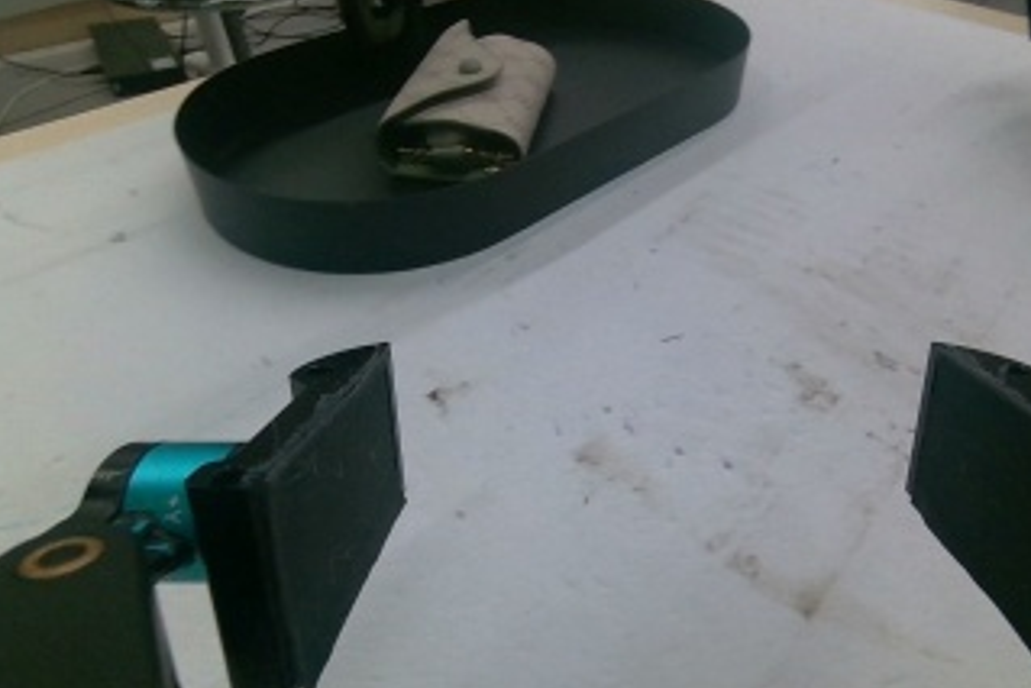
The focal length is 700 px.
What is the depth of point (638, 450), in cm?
20.1
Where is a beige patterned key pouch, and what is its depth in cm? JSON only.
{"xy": [460, 124], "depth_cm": 28.7}
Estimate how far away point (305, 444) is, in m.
0.08
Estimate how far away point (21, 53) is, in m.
1.78
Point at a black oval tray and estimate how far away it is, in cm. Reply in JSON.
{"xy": [305, 205], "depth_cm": 23.4}
